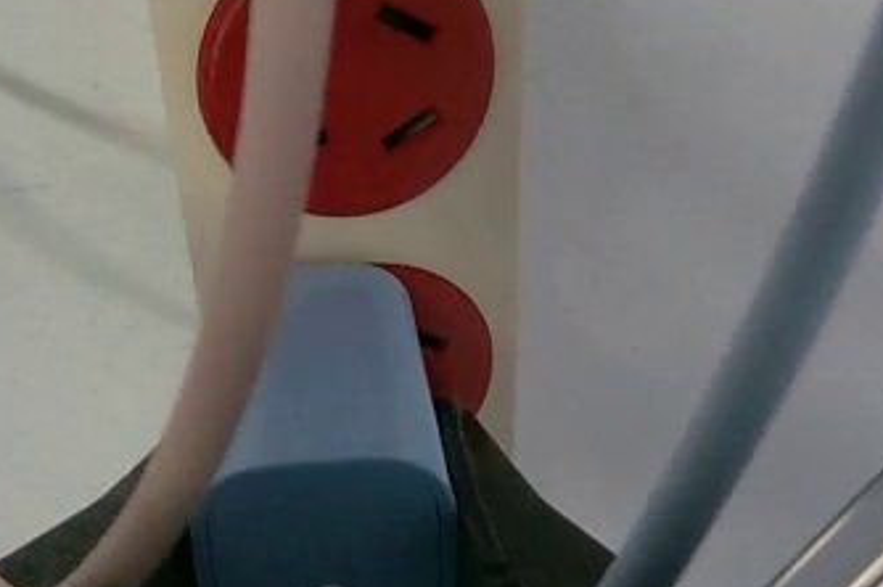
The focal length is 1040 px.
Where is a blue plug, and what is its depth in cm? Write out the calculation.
Location: (331, 495)
Edge pixels: (204, 505), (453, 505)
Size in the image = 453 − 204 = 249 px
True size ≈ 2.3 cm
Distance from the camera = focal length × true size ÷ size in the image = 1040 × 2.3 ÷ 249 = 9.6 cm
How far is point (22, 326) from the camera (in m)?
0.159
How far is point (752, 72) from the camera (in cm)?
15.5
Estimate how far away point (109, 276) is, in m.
0.157
